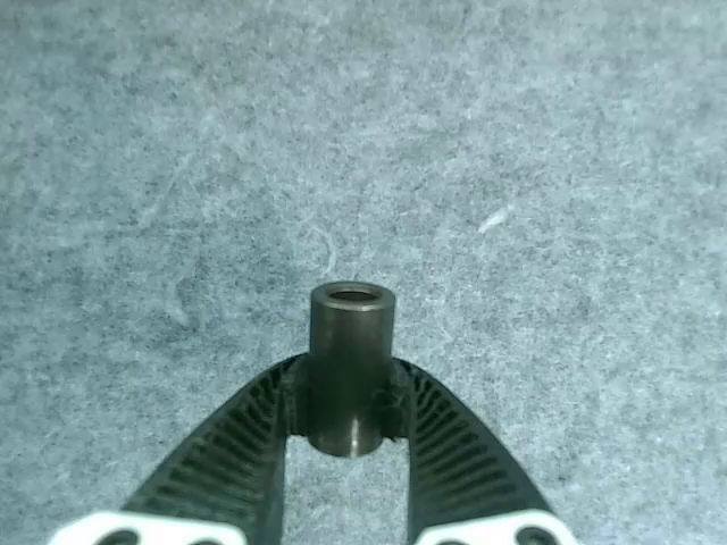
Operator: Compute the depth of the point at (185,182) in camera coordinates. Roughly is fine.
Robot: 0.17m
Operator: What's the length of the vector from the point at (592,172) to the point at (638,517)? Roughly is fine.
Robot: 0.11m
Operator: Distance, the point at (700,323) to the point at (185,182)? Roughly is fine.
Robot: 0.17m
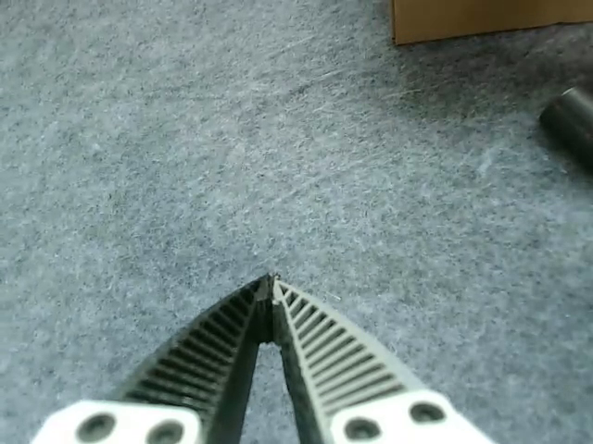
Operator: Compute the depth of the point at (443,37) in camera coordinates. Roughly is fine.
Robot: 0.18m
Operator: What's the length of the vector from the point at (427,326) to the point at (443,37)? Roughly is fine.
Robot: 0.12m
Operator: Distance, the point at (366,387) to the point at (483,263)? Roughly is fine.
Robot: 0.09m
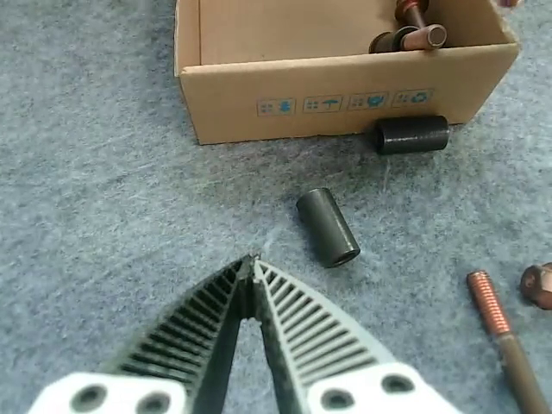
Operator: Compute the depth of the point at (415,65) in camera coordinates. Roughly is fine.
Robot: 0.17m
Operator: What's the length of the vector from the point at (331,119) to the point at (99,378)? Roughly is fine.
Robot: 0.16m
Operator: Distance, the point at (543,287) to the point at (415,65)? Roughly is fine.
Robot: 0.11m
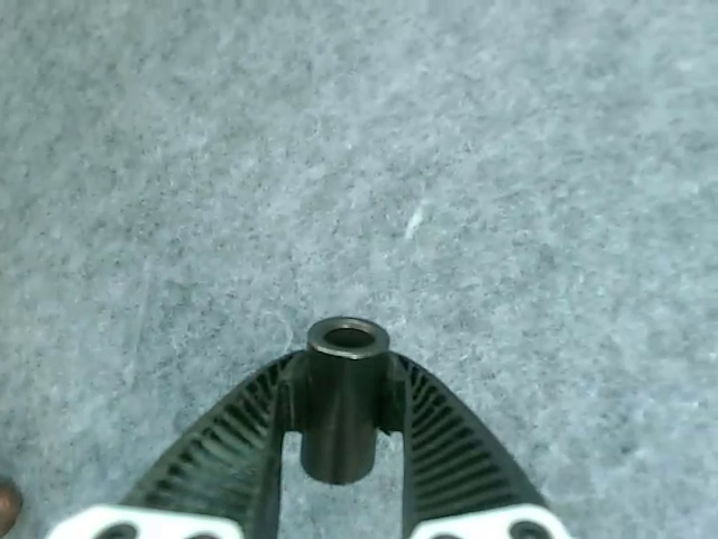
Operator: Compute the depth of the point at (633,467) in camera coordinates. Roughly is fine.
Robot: 0.13m
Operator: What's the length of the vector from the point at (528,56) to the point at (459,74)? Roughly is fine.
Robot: 0.02m
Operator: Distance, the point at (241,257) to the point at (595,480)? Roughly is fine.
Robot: 0.13m
